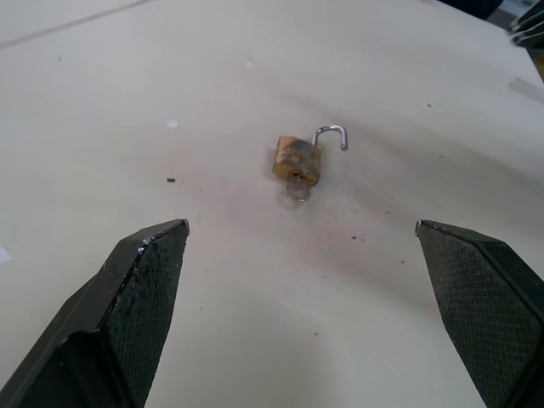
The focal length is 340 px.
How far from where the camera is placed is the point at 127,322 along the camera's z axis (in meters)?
0.06

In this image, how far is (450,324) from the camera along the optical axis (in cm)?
8.3

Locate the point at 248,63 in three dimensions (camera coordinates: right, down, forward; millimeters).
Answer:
(-15, -95, 223)

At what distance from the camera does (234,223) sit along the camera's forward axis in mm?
135

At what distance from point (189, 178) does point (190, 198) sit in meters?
0.01

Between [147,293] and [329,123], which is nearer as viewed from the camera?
[147,293]

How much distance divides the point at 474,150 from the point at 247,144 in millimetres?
170

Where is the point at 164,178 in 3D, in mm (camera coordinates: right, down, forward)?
(-44, -11, 139)

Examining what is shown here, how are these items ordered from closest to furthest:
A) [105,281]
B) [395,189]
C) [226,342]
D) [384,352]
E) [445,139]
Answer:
1. [105,281]
2. [226,342]
3. [384,352]
4. [395,189]
5. [445,139]

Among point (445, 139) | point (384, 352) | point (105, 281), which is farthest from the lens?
point (445, 139)

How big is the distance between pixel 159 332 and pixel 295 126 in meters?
0.14

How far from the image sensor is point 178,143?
0.508 ft

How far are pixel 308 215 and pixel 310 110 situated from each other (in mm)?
84

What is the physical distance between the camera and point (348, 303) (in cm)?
12.5

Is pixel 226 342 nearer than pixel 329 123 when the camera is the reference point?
Yes

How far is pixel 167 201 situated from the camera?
130 mm

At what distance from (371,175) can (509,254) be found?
0.380 ft

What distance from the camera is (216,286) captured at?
10.6cm

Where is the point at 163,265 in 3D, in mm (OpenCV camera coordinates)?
(-26, 15, 80)

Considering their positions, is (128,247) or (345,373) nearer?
(128,247)

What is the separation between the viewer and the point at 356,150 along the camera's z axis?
19.5 cm

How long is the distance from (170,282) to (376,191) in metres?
0.12

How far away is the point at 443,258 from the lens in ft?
0.28
